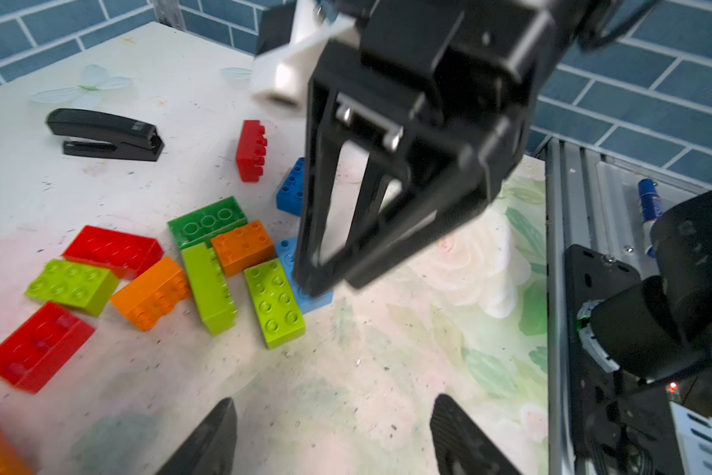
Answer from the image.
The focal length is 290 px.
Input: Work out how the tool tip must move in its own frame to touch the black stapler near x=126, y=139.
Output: 22.3 centimeters left / 3.6 centimeters up / 25.7 centimeters forward.
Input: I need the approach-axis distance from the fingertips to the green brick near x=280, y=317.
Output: 11.1 centimeters.
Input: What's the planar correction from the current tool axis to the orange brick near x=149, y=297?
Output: 13.7 centimeters left / 4.6 centimeters down.
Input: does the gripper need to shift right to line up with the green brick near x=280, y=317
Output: Nope.
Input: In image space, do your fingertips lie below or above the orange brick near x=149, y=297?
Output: Below.
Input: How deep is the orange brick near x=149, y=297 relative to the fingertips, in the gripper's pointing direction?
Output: 10.9 centimeters.
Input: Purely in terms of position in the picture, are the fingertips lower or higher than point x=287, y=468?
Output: Higher.
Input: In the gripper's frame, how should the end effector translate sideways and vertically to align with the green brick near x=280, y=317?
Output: 4.3 centimeters left / 6.6 centimeters down.
